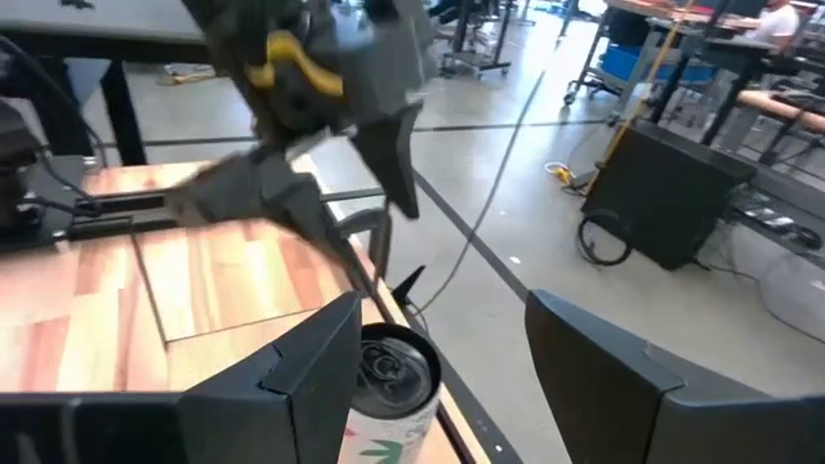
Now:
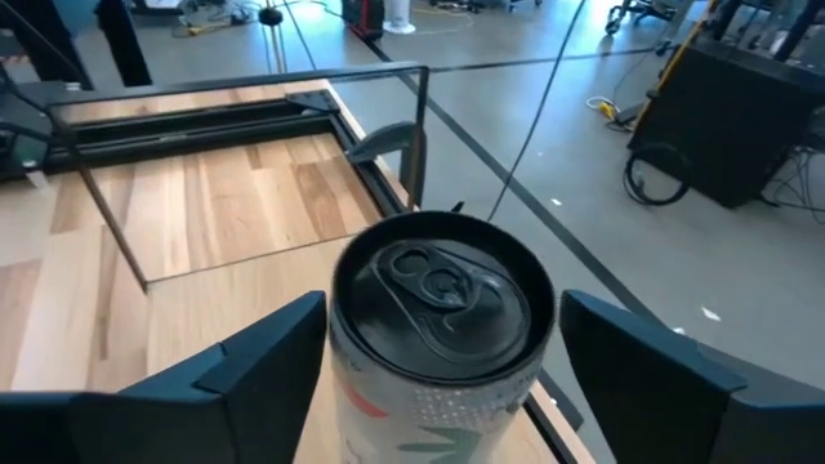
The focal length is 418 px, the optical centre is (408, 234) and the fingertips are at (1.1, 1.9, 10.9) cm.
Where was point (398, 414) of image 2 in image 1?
[361, 434]
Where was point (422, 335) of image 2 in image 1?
[374, 393]
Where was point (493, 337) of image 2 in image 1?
[410, 393]
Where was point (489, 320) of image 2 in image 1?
[408, 384]
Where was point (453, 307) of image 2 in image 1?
[389, 379]
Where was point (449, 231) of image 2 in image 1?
[395, 335]
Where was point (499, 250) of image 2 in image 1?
[416, 344]
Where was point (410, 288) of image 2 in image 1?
[369, 368]
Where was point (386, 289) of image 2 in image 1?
[358, 367]
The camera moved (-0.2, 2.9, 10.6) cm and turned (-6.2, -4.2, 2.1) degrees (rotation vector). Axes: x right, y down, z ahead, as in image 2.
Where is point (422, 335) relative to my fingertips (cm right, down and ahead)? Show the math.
Same point in image 1: (374, 393)
Lens distortion: small, but the point shifts too little to triangulate reliably
Depth ≈ 9.2 cm
Right of the camera = (x − centre x) × depth ÷ focal length = (422 − 408) × 9.2 ÷ 418 = 0.3 cm
Down from the camera = (y − centre y) × depth ÷ focal length = (335 − 234) × 9.2 ÷ 418 = 2.2 cm
From the fingertips = (right, down, depth) − fingertips = (0.3, 2.2, 9.2) − (1.1, 1.9, 10.9) = (-0.8, 0.3, -1.7) cm
Between the fingers? yes
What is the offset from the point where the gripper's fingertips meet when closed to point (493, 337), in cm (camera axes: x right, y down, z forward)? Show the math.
Same point in image 1: (410, 393)
Lens distortion: small
Without the rotation = (410, 393) rotated by (6.2, 4.2, -2.1) degrees = (445, 343)
Disparity in x = 445 − 493 = -48 px
Pixels from centre = 445 − 408 = 37 px
Depth = (focal length × move right − pixels from centre × move ahead) ÷ disparity = (418 × (-0.2) − 37 × 10.6) ÷ (-48) = (-83.6 − 392.2) ÷ (-48) = -475.8 ÷ (-48) = 9.9 cm
Right of the camera = (x − centre x) × depth ÷ focal length = (493 − 408) × 9.9 ÷ 418 = 2.0 cm
Down from the camera = (y − centre y) × depth ÷ focal length = (337 − 234) × 9.9 ÷ 418 = 2.4 cm
From the fingertips = (right, down, depth) − fingertips = (2.0, 2.4, 9.9) − (1.1, 1.9, 10.9) = (0.9, 0.5, -1.0) cm
Between the fingers? yes
